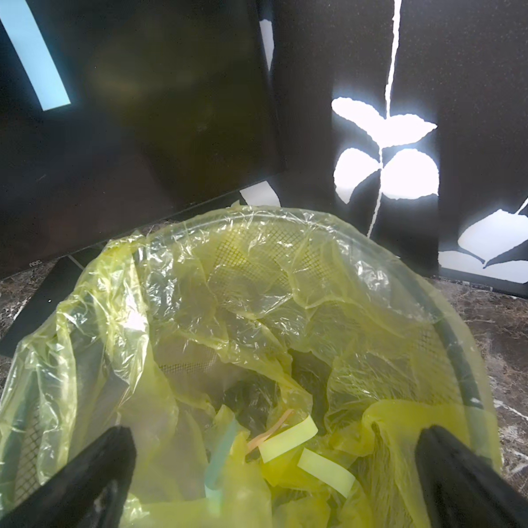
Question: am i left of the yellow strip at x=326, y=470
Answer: yes

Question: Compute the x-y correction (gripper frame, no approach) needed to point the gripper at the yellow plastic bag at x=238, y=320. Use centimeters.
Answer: left by 3 centimeters and down by 8 centimeters

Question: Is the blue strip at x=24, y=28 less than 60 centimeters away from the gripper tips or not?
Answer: yes

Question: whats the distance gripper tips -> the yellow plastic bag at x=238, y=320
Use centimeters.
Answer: 20 centimeters

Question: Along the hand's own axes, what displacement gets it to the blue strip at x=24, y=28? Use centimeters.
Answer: left by 17 centimeters, up by 13 centimeters and forward by 18 centimeters

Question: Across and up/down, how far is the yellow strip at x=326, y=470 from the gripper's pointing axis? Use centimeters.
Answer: right by 6 centimeters and down by 22 centimeters

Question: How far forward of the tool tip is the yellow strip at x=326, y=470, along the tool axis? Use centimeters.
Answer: 12 centimeters

